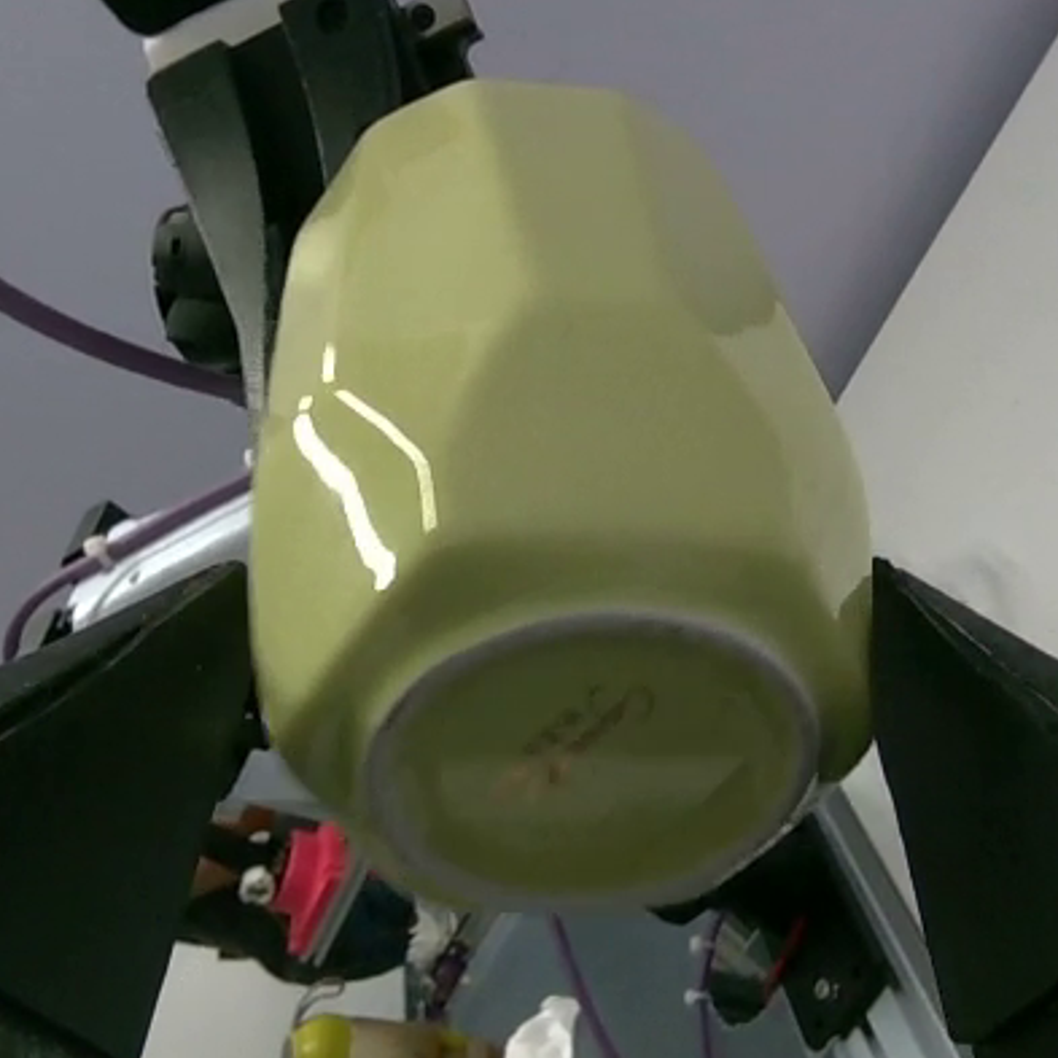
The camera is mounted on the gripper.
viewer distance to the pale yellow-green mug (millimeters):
98
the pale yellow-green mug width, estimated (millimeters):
69
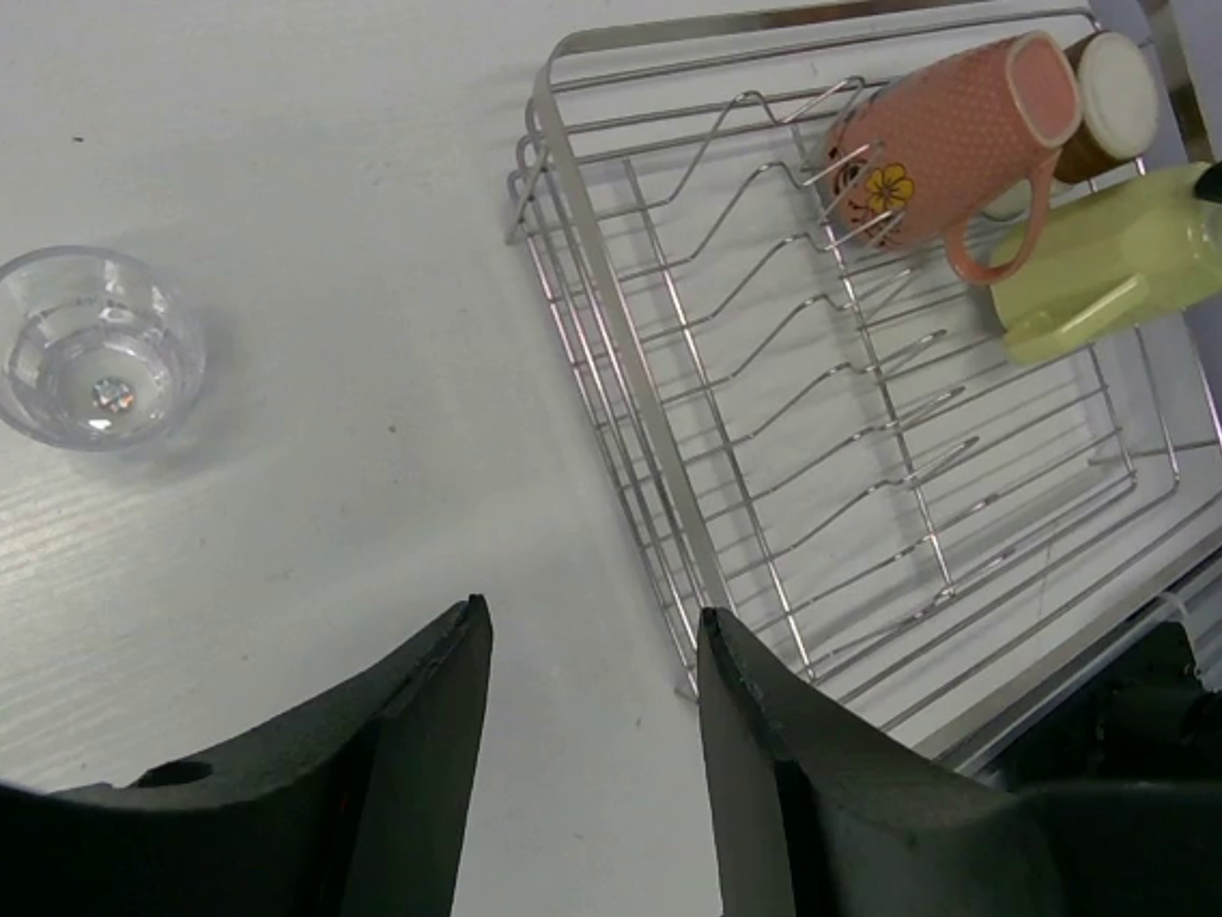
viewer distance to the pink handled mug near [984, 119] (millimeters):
378
